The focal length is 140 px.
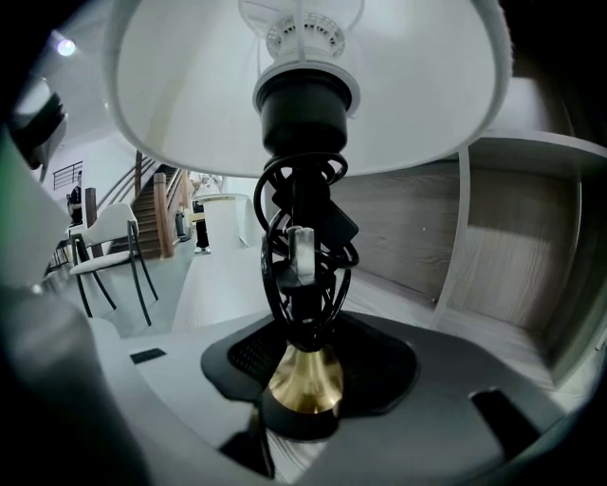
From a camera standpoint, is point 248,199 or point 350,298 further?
point 248,199

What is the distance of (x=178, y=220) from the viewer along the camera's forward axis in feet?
8.124

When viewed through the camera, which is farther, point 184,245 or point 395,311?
point 184,245

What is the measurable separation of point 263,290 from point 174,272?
1773mm

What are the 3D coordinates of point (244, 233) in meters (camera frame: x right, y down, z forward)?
(-0.912, -0.116, 2.020)

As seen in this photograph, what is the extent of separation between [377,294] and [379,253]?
0.114m

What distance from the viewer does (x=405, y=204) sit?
10.63 inches

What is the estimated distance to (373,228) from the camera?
0.353 metres

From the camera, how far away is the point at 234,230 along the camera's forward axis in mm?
1208

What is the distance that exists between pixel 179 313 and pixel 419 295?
48.0 cm

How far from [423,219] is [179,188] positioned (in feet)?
13.025

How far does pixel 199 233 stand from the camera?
1665 mm

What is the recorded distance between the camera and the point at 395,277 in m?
0.309

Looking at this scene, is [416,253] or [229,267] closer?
[416,253]

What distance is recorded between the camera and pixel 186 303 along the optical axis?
0.231 m

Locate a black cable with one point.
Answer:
[268,277]

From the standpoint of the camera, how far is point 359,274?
361 millimetres

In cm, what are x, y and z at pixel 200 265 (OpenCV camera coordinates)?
(-36.0, 8.0, 42.3)
